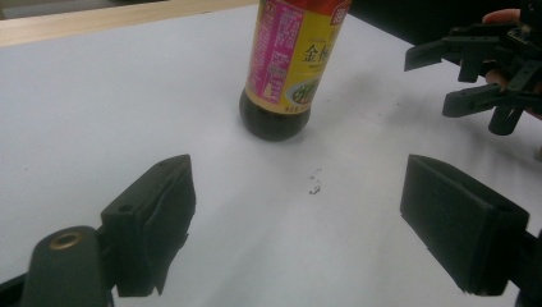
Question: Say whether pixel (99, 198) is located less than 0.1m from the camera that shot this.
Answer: No

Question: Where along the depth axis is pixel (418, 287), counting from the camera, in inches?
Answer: Around 7.5in

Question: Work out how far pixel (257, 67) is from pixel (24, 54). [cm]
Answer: Around 23.4cm

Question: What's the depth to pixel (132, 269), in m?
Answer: Around 0.065m

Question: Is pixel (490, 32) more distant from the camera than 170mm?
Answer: Yes

